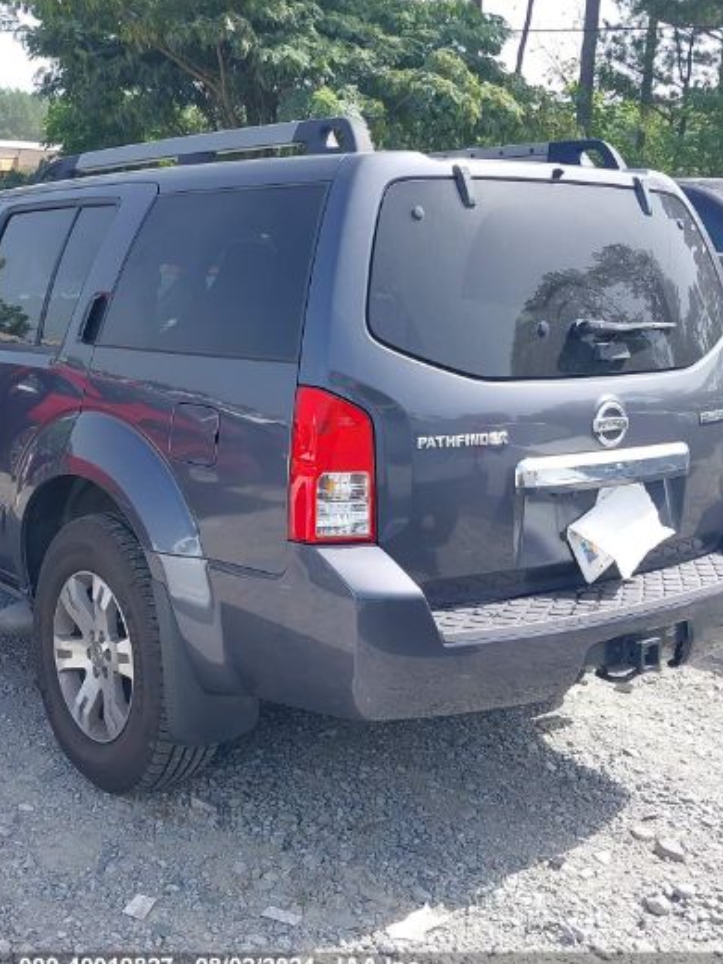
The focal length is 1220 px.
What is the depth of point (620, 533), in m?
3.396
